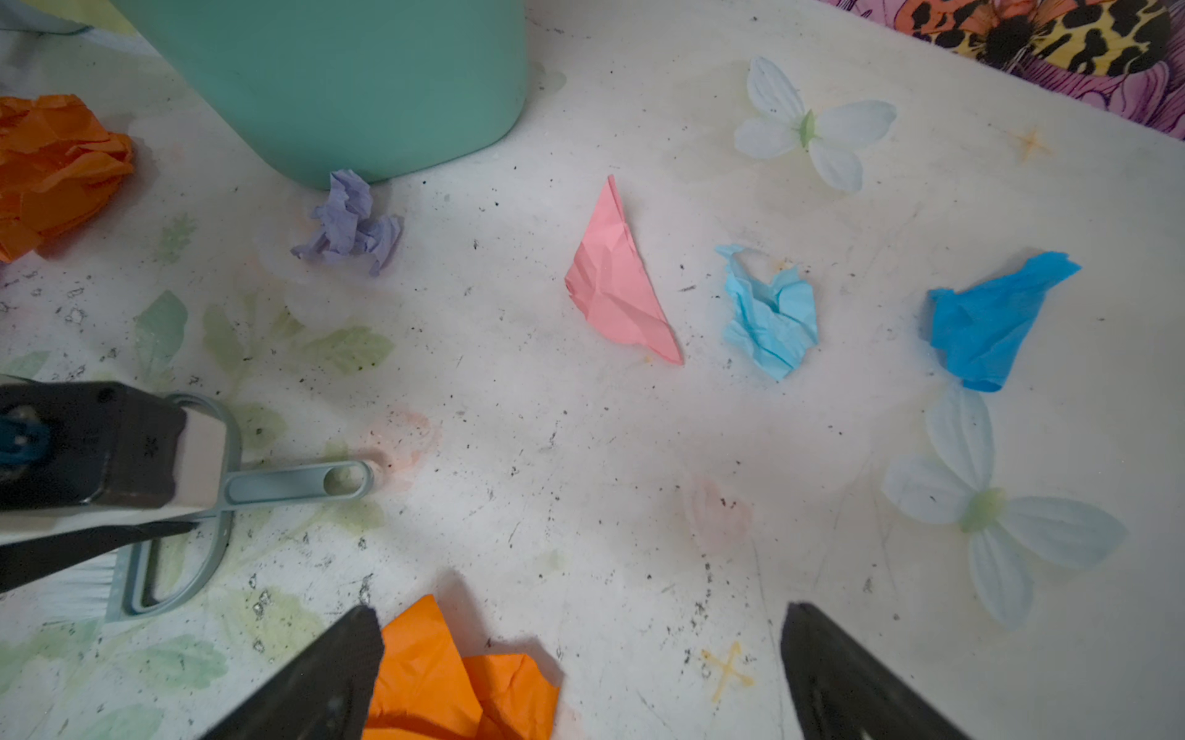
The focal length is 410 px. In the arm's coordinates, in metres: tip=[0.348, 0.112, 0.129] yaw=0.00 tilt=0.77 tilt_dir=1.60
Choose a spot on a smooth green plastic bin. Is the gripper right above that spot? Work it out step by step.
Smooth green plastic bin: at (376, 88)
Where the gripper would land: (583, 574)
Offset right in the picture: about -0.104 m
Offset up in the picture: about 0.227 m
Picture right, in the arm's axes = (cos(yaw), sin(yaw)) = (cos(0.00), sin(0.00)) = (1.000, 0.000)
Picture up, in the arm's axes = (-sin(yaw), cos(yaw)) = (0.000, 1.000)
Move = offset right * picture right + offset up * picture up = -0.104 * (1.000, 0.000) + 0.227 * (0.000, 1.000) = (-0.104, 0.227) m
Target = tip + move = (0.348, 0.112) + (-0.104, 0.227) = (0.244, 0.339) m
Length of the move = sqrt((-0.104)^2 + 0.227^2) = 0.250 m
Lined up (within 0.02 m)? 0.250 >= 0.02, so no
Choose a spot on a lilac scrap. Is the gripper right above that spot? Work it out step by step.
Lilac scrap: at (352, 235)
Where the gripper would land: (583, 574)
Offset right in the picture: about -0.132 m
Offset up in the picture: about 0.175 m
Picture right, in the arm's axes = (cos(yaw), sin(yaw)) = (cos(0.00), sin(0.00)) = (1.000, 0.000)
Picture up, in the arm's axes = (-sin(yaw), cos(yaw)) = (0.000, 1.000)
Move = offset right * picture right + offset up * picture up = -0.132 * (1.000, 0.000) + 0.175 * (0.000, 1.000) = (-0.132, 0.175) m
Target = tip + move = (0.348, 0.112) + (-0.132, 0.175) = (0.216, 0.287) m
Length of the move = sqrt((-0.132)^2 + 0.175^2) = 0.219 m
Lined up (within 0.02 m)? 0.219 >= 0.02, so no
